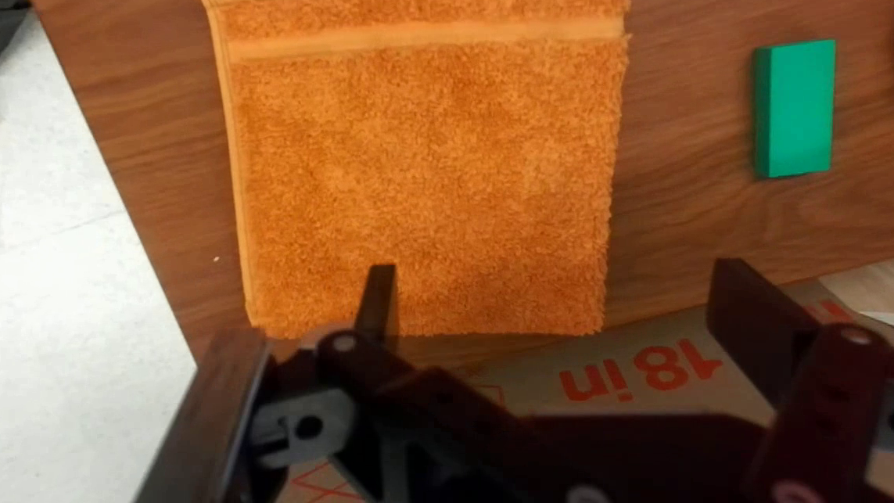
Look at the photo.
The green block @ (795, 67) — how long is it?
0.06 meters.
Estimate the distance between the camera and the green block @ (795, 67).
0.26 meters.
